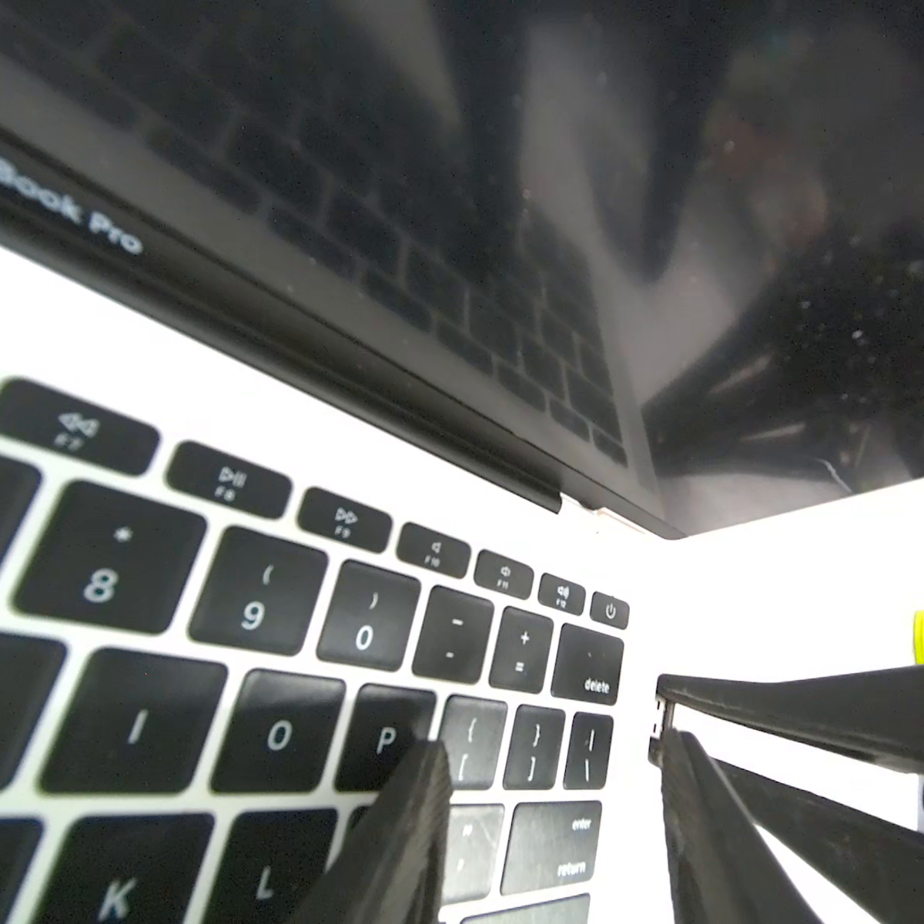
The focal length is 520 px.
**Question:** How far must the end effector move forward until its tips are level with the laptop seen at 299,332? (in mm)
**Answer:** 20mm in the pointing direction.

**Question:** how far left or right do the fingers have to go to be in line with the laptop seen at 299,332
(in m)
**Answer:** I'd say 0.04m left.

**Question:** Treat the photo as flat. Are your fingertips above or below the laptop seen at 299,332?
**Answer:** The fingertips appear below the laptop seen at 299,332 in the photo.

